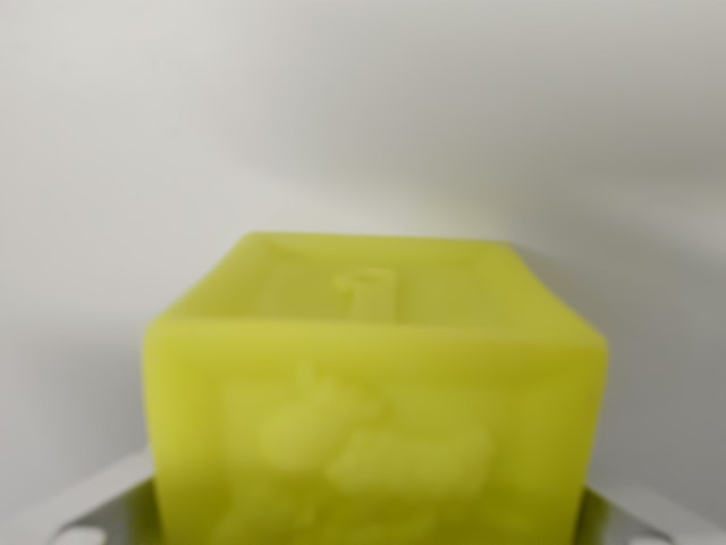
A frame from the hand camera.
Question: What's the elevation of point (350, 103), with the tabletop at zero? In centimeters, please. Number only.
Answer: 0.0

